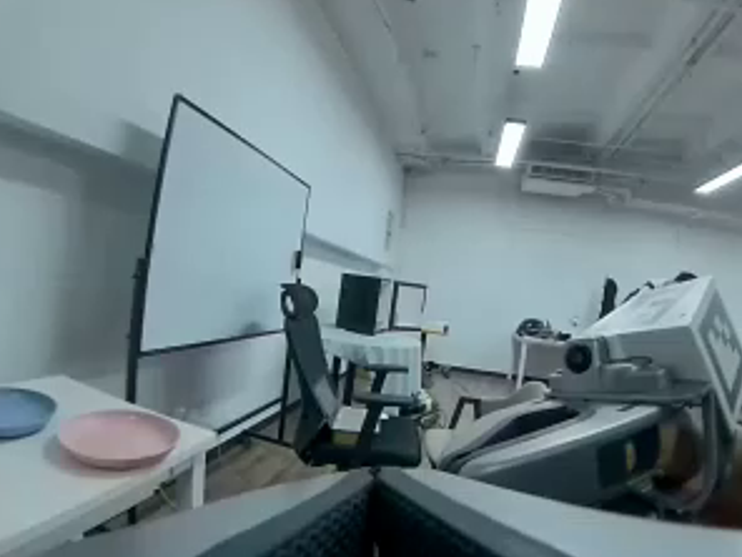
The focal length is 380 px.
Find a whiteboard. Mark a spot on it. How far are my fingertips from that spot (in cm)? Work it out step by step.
Where the fingertips would meet: pixel (394, 461), depth ~ 11.0 cm
Whiteboard: pixel (229, 209), depth ~ 155.6 cm
Ahead = object depth - fingertip depth = 155.6 - 11.0 = 144.6 cm
Right of the fingertips ~ -60.6 cm
Down from the fingertips ~ -38.9 cm
Distance = sqrt(ahead**2 + right**2 + down**2) = sqrt(144.6**2 + (-60.6)**2 + (-38.9)**2) = 161.5 cm
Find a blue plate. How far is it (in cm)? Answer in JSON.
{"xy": [36, 407], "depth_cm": 69.0}
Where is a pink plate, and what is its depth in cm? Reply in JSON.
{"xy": [124, 437], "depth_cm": 70.6}
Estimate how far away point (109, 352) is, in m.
1.33
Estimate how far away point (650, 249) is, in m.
4.79
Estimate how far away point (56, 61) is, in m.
0.83
